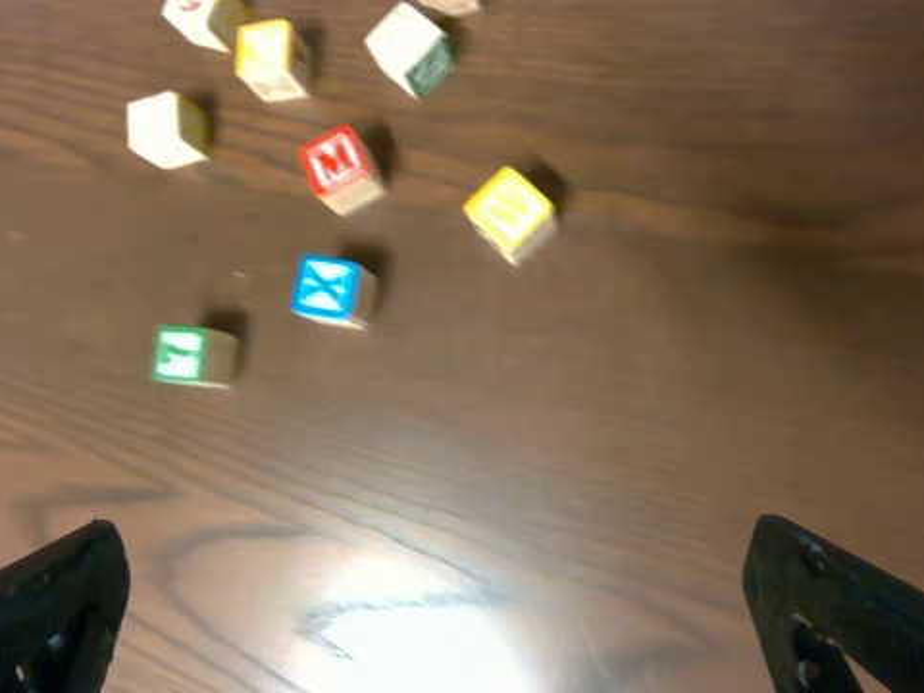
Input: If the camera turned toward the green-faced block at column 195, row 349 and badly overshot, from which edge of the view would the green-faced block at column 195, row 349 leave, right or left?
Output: Right.
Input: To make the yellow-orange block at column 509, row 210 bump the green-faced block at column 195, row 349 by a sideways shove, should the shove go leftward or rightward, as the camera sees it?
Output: Leftward.
